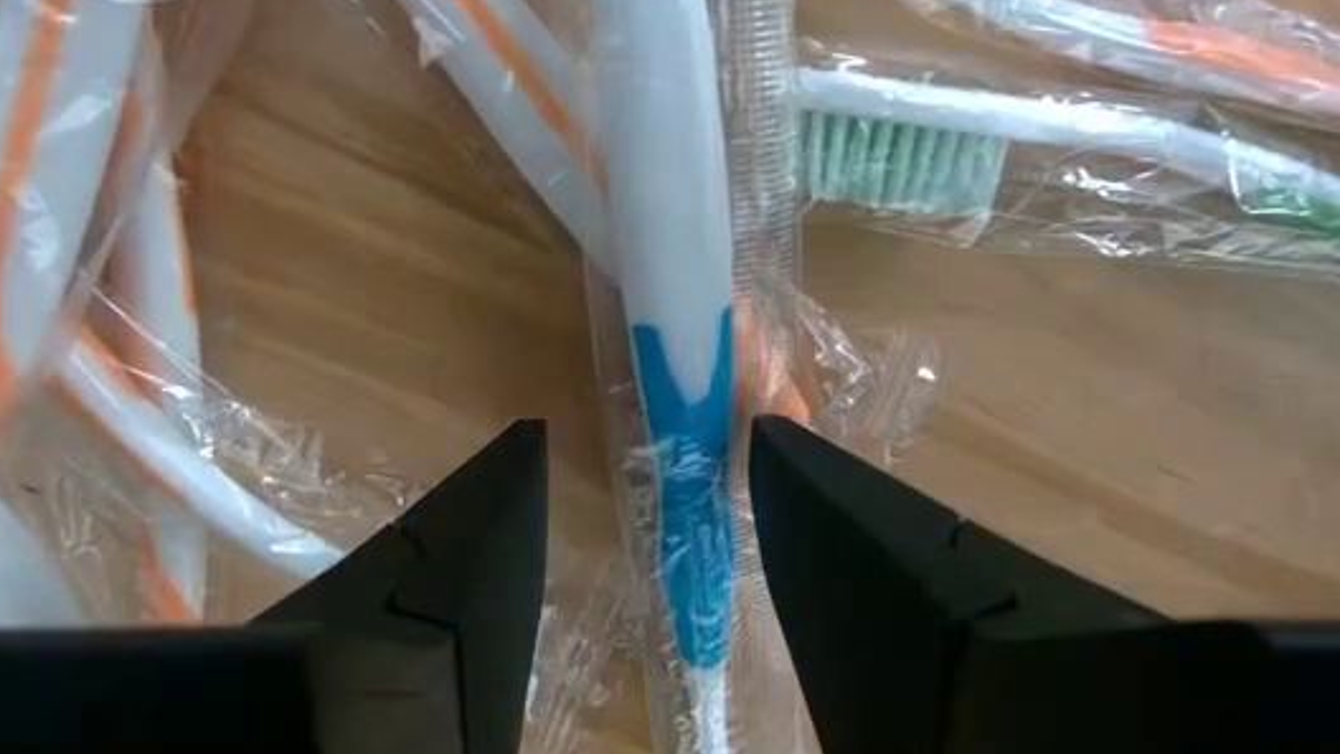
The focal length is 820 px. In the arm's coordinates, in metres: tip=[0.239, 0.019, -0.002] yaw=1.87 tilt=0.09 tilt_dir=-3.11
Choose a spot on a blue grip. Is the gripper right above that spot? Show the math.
Blue grip: pixel (661, 283)
Going straight down, the gripper lands at: (662, 442)
Offset right in the picture ~ -0.001 m
Offset up in the picture ~ 0.022 m
Picture right, in the arm's axes = (cos(yaw), sin(yaw)) = (cos(1.87), sin(1.87)) = (-0.295, 0.956)
Picture up, in the arm's axes = (-sin(yaw), cos(yaw)) = (-0.956, -0.295)
Move = offset right * picture right + offset up * picture up = -0.001 * (-0.295, 0.956) + 0.022 * (-0.956, -0.295) = (-0.021, -0.007) m
Goal = tip + move = (0.239, 0.019) + (-0.021, -0.007) = (0.218, 0.012) m
Length of the move = sqrt((-0.021)**2 + (-0.007)**2) = 0.022 m
Lined up (within 0.02 m)? 0.022 >= 0.02, so no
